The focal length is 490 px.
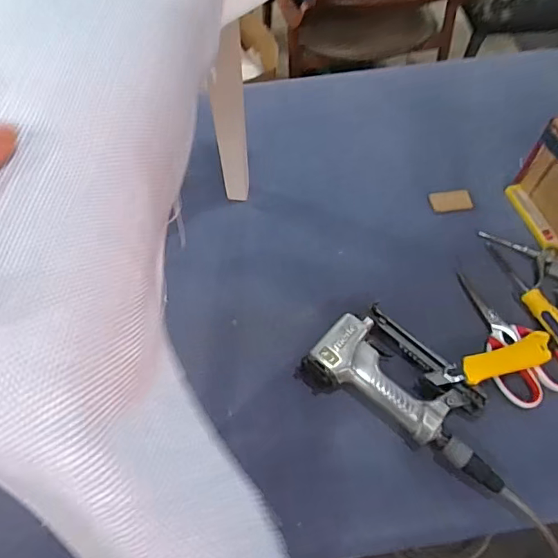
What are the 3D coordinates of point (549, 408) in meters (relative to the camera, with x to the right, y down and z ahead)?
(0.335, 0.160, 0.636)

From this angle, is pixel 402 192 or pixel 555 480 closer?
pixel 555 480

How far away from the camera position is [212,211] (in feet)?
2.481

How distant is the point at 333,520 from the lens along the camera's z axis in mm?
583

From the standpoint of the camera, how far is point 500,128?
0.840 metres

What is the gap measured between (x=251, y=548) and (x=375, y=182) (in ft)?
2.143

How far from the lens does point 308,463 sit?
0.605 meters

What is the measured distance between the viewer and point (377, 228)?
0.745 meters

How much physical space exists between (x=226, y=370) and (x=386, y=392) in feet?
0.666

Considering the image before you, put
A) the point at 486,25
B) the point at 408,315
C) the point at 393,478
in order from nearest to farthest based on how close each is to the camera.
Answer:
the point at 393,478 < the point at 408,315 < the point at 486,25

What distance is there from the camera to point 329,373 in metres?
0.602

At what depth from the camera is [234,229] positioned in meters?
0.751

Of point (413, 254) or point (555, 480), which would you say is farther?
point (413, 254)

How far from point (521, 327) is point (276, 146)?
1.496ft

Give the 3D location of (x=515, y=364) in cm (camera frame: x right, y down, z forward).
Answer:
(29.5, 10.5, 63.4)

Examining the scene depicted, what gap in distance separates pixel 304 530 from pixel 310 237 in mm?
394

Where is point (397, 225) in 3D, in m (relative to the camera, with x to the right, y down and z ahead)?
(0.178, -0.082, 0.741)

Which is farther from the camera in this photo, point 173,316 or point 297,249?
point 297,249

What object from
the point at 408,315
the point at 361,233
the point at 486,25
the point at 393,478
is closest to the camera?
the point at 393,478

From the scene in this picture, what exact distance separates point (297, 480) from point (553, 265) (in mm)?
462

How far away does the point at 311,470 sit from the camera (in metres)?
0.603

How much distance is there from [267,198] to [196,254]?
15.1cm

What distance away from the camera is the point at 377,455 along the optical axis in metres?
0.613
